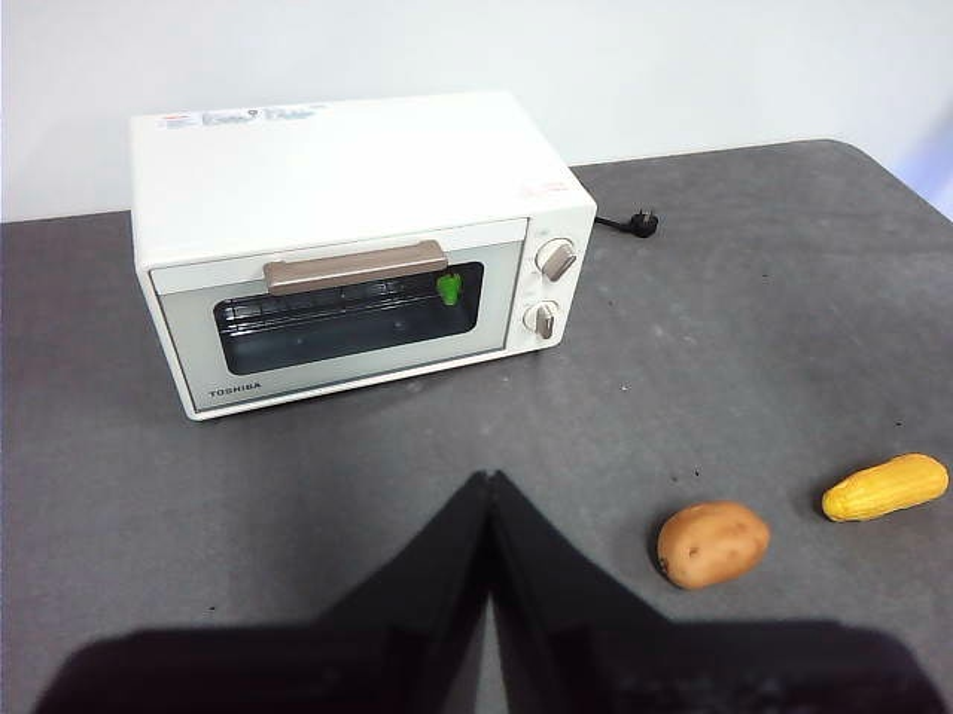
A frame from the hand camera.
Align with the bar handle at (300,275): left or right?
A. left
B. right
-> A. left
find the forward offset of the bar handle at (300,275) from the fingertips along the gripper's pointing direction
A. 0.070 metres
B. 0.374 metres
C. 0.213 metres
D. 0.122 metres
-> B. 0.374 metres
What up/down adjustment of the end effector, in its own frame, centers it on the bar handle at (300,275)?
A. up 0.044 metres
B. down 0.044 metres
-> B. down 0.044 metres
